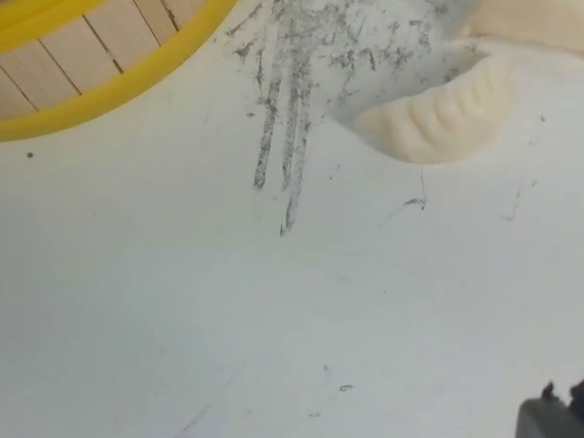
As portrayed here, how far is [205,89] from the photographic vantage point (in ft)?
1.114

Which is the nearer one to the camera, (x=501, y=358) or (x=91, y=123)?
(x=501, y=358)

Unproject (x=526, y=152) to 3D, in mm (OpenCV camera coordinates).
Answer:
(82, -23, 296)

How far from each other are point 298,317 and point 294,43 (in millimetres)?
118

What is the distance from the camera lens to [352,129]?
31.6cm

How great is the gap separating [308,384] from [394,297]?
0.137 feet

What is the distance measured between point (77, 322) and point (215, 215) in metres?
0.066

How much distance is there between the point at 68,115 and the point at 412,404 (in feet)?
0.597

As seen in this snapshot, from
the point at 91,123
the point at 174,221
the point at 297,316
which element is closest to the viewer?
the point at 297,316

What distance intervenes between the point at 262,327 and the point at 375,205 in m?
0.060

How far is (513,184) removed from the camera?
292 millimetres

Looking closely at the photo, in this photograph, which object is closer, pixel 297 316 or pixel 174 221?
pixel 297 316

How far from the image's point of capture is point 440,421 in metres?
0.263

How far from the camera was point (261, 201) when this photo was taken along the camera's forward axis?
12.26 inches

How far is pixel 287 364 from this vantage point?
282mm

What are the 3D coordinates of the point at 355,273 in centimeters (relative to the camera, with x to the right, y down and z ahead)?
(2.2, 1.9, 29.1)

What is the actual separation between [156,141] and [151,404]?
0.356 ft

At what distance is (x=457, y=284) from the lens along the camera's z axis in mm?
281

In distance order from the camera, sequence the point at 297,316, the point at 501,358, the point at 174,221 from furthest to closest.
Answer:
the point at 174,221 > the point at 297,316 > the point at 501,358

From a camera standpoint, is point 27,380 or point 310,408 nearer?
point 310,408

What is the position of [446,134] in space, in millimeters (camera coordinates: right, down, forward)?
(53, -29, 288)

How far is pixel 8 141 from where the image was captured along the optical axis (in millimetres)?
351

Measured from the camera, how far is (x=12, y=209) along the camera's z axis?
13.24 inches
